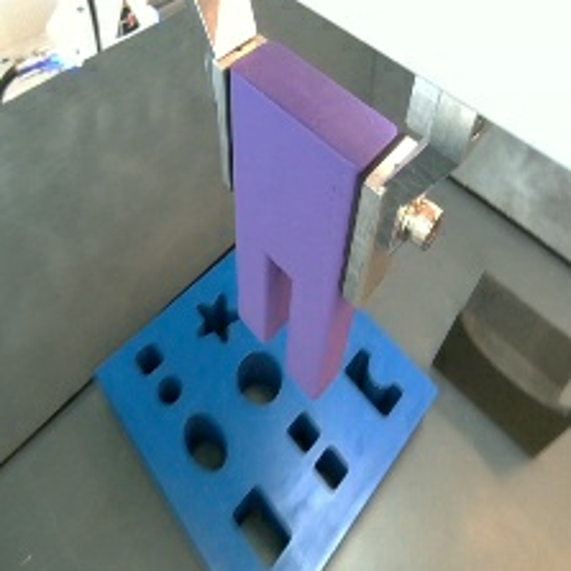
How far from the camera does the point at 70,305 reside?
389 mm

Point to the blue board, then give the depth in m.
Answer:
(190, 380), 0.365 m

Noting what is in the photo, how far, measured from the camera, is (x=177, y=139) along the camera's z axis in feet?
1.506

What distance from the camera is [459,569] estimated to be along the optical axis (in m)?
0.349

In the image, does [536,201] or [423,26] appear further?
[536,201]

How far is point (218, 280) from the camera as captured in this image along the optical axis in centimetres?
42.3

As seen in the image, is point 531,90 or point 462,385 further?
point 462,385

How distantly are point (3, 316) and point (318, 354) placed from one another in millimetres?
320

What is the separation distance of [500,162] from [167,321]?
467 mm

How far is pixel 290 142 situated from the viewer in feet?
0.412

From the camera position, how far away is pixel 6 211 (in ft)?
1.123

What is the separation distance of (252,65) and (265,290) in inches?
2.80

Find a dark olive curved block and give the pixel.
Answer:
(513, 367)

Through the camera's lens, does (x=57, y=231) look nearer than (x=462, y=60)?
No

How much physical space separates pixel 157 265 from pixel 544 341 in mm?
438

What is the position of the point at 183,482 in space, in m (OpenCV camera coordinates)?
(-0.083, 0.120, 0.319)

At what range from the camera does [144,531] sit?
0.344m

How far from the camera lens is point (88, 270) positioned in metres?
0.400

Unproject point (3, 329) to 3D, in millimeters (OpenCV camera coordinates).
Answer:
(-251, 29, 347)
